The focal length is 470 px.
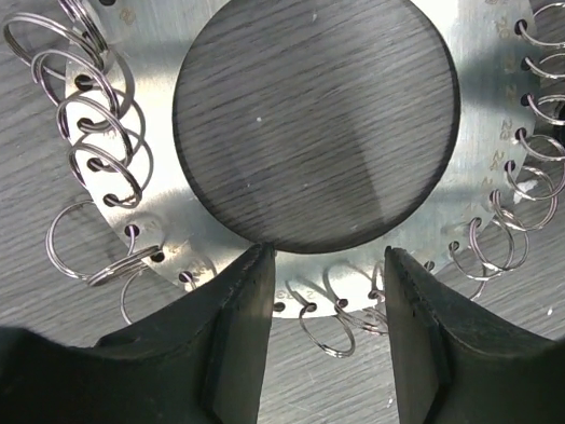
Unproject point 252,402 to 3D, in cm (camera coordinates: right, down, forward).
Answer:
(-0.7, 4.6, 11.4)

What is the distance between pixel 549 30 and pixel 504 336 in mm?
110

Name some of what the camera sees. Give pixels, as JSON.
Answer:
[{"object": "keyring", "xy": [487, 119]}]

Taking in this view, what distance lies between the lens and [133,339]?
0.077 metres

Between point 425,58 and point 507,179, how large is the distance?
2.14 inches

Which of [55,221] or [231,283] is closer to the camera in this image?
[231,283]

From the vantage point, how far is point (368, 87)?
13.7 cm

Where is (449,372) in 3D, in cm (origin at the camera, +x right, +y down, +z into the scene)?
(2.3, 2.2, 6.3)

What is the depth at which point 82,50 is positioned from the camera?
0.125 meters

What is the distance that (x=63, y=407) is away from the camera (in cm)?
4.4

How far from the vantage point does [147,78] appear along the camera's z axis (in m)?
0.130

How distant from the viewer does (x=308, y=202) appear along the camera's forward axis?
15.2 cm

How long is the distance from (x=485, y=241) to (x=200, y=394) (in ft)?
0.428

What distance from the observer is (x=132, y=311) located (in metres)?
0.162

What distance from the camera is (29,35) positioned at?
12.3 cm

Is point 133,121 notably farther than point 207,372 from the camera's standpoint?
Yes

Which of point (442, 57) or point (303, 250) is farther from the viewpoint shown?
point (303, 250)

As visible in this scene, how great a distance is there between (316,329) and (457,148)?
8.3cm
